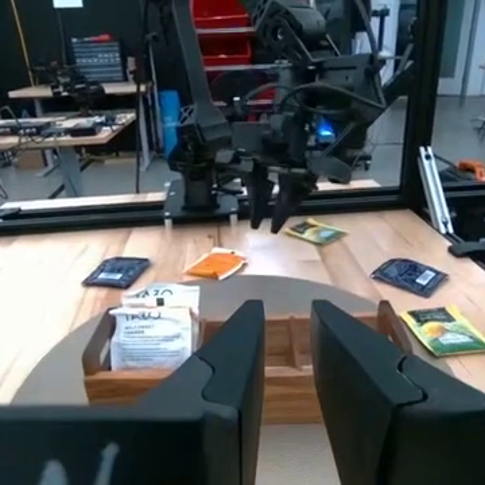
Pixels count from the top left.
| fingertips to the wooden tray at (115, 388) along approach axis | 0.169 m. |
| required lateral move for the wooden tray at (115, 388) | Left. |
